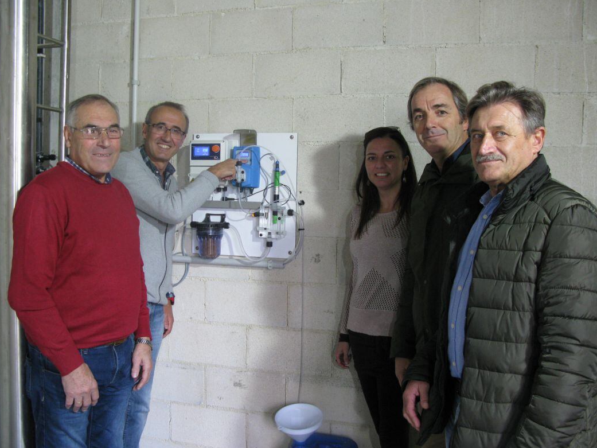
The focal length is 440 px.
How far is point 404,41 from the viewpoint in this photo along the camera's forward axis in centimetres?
198

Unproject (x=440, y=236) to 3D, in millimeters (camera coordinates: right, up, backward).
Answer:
(451, -38, -1378)

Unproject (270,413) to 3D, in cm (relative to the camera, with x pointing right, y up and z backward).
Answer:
(-14, -95, -218)

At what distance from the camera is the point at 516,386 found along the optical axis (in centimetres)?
101

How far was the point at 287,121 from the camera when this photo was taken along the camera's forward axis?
2136 mm

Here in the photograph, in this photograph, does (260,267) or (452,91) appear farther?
(260,267)

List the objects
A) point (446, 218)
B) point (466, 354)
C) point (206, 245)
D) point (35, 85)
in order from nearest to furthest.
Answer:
1. point (466, 354)
2. point (446, 218)
3. point (35, 85)
4. point (206, 245)

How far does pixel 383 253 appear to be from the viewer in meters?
1.77

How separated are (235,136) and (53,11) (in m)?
1.19

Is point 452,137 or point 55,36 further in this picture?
point 55,36

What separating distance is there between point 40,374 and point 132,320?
319 millimetres

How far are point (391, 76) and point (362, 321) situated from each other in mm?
1113

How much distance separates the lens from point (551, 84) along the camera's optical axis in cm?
185

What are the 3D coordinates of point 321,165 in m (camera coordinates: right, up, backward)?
(0.11, 0.28, -2.10)

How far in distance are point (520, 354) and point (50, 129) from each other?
2.34 m

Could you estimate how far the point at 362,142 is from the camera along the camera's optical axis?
2039 millimetres

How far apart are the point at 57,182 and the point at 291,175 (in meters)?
1.05

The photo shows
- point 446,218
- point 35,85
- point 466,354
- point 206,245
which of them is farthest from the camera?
point 206,245

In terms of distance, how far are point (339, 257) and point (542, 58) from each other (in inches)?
48.6

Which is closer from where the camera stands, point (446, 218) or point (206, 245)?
point (446, 218)

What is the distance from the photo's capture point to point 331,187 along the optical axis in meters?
2.10

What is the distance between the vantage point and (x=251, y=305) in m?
2.20

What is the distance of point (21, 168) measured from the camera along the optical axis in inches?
66.8
